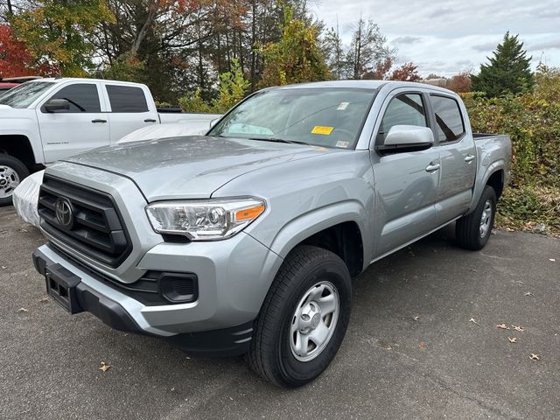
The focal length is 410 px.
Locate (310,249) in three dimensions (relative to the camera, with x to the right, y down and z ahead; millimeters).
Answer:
(172, 227, 2365)

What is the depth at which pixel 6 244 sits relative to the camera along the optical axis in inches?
182

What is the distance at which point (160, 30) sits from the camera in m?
25.3

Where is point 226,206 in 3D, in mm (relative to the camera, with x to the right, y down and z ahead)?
(-251, -18, 1929)

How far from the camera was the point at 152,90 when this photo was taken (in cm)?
2720

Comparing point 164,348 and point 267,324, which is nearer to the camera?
point 267,324

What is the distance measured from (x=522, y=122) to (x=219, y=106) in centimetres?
805

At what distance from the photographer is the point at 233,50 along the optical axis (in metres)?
30.5

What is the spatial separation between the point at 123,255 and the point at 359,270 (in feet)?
5.18

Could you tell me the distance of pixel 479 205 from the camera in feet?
15.1

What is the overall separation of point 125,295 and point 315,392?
122 cm

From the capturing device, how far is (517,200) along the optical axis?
6.95m

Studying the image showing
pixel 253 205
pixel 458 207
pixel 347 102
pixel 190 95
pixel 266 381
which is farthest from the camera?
pixel 190 95

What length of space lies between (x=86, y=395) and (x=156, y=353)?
1.63ft

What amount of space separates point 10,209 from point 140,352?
452cm

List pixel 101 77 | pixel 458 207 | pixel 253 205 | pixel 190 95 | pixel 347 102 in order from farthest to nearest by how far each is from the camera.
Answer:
pixel 190 95 > pixel 101 77 > pixel 458 207 > pixel 347 102 > pixel 253 205

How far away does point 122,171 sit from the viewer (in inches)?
84.4

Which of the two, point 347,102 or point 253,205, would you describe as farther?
point 347,102

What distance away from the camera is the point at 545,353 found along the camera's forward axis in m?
2.90

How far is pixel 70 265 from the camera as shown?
2.38 meters

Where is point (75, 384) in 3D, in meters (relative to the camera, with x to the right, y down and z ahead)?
(-1.19, 1.02, 2.41)

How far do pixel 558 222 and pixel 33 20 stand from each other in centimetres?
1369

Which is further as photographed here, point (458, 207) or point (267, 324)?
point (458, 207)
